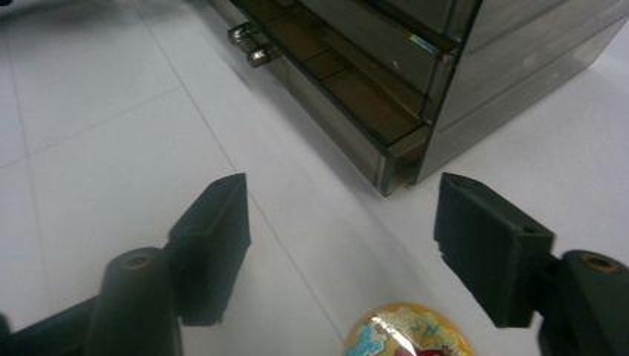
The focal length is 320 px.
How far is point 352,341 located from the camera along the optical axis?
0.360 feet

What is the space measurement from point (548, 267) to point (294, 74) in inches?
5.32

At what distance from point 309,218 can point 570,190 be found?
114 mm

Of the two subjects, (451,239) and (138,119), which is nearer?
(451,239)

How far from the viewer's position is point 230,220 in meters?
0.081

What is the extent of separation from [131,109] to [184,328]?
0.133 metres

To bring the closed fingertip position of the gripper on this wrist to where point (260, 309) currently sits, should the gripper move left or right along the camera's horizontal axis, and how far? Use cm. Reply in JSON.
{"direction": "left", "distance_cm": 2.9}

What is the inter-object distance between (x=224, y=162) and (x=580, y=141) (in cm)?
17.3

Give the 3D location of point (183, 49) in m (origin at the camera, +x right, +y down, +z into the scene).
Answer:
(-0.088, -0.086, 0.216)

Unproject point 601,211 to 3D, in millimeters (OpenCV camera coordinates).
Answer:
(120, 14, 133)

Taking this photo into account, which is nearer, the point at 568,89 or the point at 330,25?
the point at 330,25

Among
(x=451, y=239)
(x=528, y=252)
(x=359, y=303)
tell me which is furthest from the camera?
(x=359, y=303)

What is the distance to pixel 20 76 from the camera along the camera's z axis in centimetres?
21.4

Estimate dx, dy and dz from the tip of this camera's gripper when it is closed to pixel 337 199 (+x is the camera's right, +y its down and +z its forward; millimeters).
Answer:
(2, 3, 34)

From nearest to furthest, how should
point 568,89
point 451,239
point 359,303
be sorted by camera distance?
1. point 451,239
2. point 359,303
3. point 568,89

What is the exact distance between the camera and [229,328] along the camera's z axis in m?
0.120

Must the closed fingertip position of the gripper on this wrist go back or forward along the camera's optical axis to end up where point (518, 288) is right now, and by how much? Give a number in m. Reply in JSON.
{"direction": "back", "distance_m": 0.046}

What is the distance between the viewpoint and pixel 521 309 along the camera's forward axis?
6.8cm

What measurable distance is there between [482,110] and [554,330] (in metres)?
0.089

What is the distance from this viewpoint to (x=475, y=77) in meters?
0.102

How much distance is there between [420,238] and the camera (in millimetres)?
133

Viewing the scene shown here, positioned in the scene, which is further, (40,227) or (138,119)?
(138,119)

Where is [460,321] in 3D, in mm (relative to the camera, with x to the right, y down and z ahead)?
(53, 52, 115)

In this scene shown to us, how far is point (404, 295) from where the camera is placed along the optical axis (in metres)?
0.121

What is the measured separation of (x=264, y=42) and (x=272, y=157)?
0.067 metres

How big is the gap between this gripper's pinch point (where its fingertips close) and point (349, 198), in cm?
3.5

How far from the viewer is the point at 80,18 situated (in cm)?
24.7
